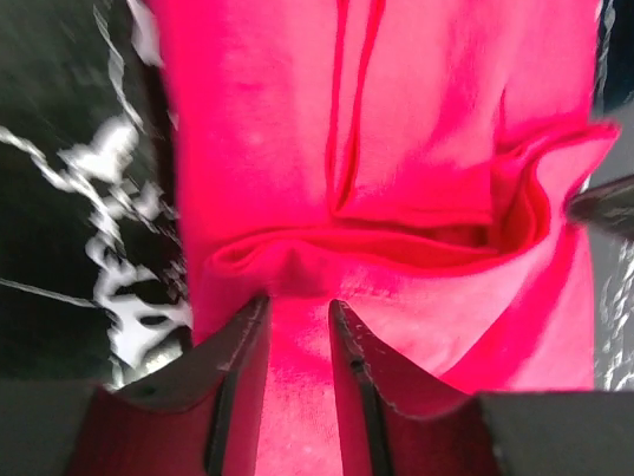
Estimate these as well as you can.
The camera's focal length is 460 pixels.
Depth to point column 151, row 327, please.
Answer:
13.6 centimeters
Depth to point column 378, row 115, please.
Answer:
16.8 centimeters
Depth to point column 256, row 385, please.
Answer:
11.4 centimeters
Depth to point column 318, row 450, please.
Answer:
18.5 centimeters
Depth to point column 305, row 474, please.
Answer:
18.6 centimeters
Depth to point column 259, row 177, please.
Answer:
14.2 centimeters
